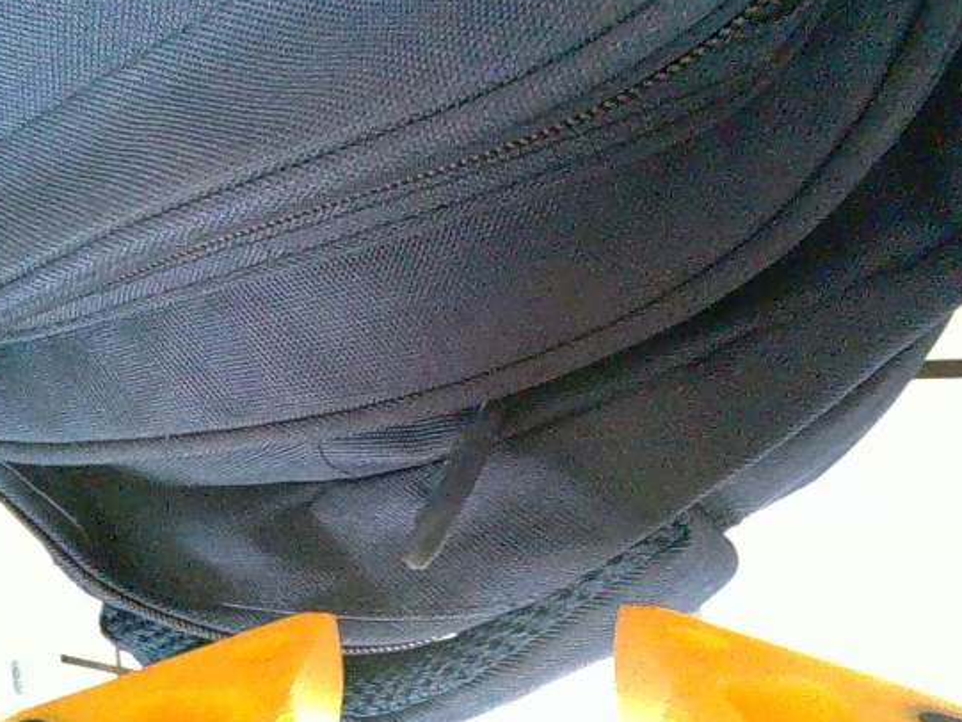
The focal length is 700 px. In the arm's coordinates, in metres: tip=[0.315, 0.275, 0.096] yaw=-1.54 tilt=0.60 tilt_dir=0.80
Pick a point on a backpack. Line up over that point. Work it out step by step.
Backpack: at (408, 294)
Spot straight below the gripper: (553, 578)
Gap right in the image ~ -0.016 m
Gap up in the image ~ 0.049 m
Image right, in the arm's axes = (cos(yaw), sin(yaw)) = (cos(-1.54), sin(-1.54)) = (0.031, -1.000)
Image up, in the arm's axes = (-sin(yaw), cos(yaw)) = (1.000, 0.031)
Move = gap right * image right + gap up * image up = -0.016 * (0.031, -1.000) + 0.049 * (1.000, 0.031) = (0.049, 0.018) m
Goal = tip + move = (0.315, 0.275) + (0.049, 0.018) = (0.364, 0.293) m
Length of the move = sqrt(0.049**2 + 0.018**2) = 0.052 m
Lined up to begin with (within 0.02 m)? 0.052 >= 0.02, so no
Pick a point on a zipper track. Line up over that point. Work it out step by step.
Zipper track: at (770, 0)
Spot straight below the gripper: (553, 578)
Gap right in the image ~ 0.036 m
Gap up in the image ~ 0.079 m
Image right, in the arm's axes = (cos(yaw), sin(yaw)) = (cos(-1.54), sin(-1.54)) = (0.031, -1.000)
Image up, in the arm's axes = (-sin(yaw), cos(yaw)) = (1.000, 0.031)
Move = gap right * image right + gap up * image up = 0.036 * (0.031, -1.000) + 0.079 * (1.000, 0.031) = (0.080, -0.034) m
Goal = tip + move = (0.315, 0.275) + (0.080, -0.034) = (0.395, 0.241) m
Length of the move = sqrt(0.080**2 + (-0.034)**2) = 0.087 m
Lined up to begin with (within 0.02 m)? 0.087 >= 0.02, so no
